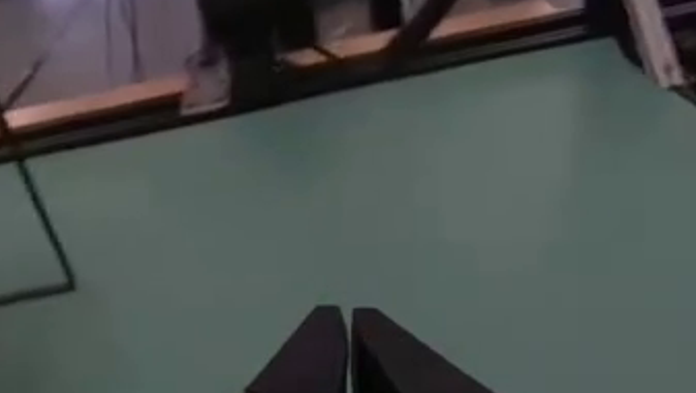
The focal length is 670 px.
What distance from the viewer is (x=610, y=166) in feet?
1.733

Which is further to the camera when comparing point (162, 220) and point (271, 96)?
point (271, 96)

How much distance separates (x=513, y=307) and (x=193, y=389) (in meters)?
0.203

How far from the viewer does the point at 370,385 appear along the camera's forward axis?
0.086 metres

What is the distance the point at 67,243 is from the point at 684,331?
461 mm

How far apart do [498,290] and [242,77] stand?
39.0 cm

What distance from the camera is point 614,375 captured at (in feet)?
1.198

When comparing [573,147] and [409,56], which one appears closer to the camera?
[573,147]

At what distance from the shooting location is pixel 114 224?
1.866ft

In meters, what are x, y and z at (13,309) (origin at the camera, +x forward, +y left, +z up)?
(0.490, 0.258, -0.086)

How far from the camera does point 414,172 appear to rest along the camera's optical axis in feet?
1.859

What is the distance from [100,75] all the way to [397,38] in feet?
8.870

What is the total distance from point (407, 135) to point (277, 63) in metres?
0.189

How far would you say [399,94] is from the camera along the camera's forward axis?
2.275 feet

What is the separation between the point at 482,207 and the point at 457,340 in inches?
5.37

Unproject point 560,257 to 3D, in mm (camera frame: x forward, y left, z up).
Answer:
(450, -138, -40)

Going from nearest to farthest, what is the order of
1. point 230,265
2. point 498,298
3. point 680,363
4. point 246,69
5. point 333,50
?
point 680,363
point 498,298
point 230,265
point 246,69
point 333,50

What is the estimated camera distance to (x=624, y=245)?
0.451 meters

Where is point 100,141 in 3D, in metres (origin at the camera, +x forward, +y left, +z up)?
(0.712, 0.271, 0.060)

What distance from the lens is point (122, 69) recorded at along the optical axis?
10.182ft

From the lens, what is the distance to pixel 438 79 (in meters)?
0.706

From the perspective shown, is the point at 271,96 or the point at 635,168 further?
the point at 271,96

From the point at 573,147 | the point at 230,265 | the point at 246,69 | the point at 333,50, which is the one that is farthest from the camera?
the point at 333,50
